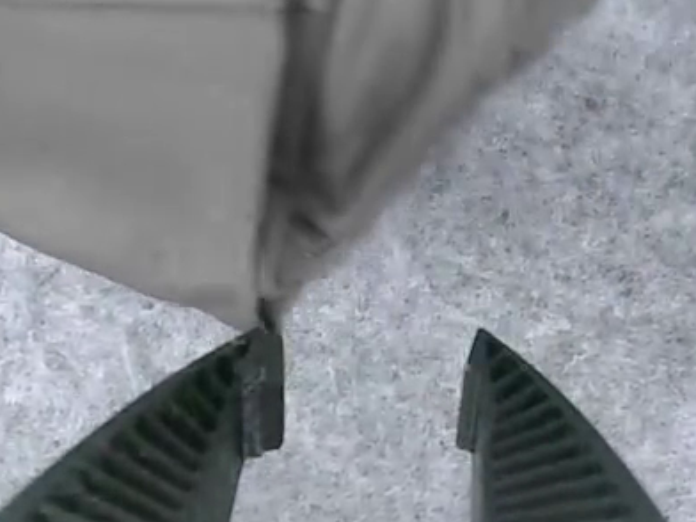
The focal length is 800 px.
Which is farther from the spot the photo was taken from, the point at <142, 121> or the point at <570, 244>?
Checking the point at <142, 121> against the point at <570, 244>, the farther from the camera turns out to be the point at <570, 244>.
Which is farther from the spot the photo was taken from, the point at <487, 258> or the point at <31, 57>?
Checking the point at <487, 258> against the point at <31, 57>, the farther from the camera turns out to be the point at <487, 258>.
Camera-to-point at <306, 338> range, in cm?
From the viewpoint of this photo, the point at <306, 338> is 17.9 centimeters away.
please estimate depth for the point at <455, 279>
Answer in cm.
The point at <455, 279> sits 17.6 centimeters from the camera.
camera to the point at <684, 279> distance pls
Answer in cm.
The point at <684, 279> is at a depth of 18.1 centimeters.
